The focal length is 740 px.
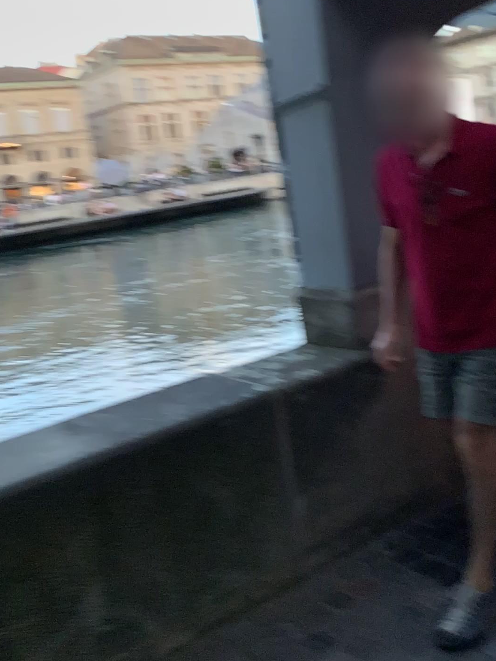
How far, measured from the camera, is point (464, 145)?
203 cm

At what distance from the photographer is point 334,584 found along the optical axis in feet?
8.31

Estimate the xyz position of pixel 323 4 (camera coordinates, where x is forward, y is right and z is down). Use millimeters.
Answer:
(2552, 268, -1152)

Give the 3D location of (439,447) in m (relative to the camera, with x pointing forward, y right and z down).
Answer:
(2.99, 0.76, 0.46)

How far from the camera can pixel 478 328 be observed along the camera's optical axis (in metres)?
2.14

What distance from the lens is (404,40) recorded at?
111 inches

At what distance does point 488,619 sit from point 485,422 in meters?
0.58

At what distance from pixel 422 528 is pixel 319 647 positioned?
0.72 meters

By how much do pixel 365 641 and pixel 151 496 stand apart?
29.6 inches

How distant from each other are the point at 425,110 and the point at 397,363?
1059 millimetres

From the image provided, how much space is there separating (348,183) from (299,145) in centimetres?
23

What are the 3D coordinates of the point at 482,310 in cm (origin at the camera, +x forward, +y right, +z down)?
(213, 67, -6)

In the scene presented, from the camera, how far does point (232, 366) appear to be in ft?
8.97

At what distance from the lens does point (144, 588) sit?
2269 millimetres

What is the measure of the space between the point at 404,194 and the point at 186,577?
1341 millimetres

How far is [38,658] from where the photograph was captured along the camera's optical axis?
209 centimetres

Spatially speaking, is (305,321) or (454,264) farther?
(305,321)

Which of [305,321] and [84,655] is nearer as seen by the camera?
[84,655]

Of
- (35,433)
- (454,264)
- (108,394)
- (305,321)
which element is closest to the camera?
(454,264)

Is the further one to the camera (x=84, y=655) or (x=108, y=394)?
(x=108, y=394)

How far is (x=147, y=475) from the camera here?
225 cm

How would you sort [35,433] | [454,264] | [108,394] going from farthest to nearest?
1. [108,394]
2. [35,433]
3. [454,264]

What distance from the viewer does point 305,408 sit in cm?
259
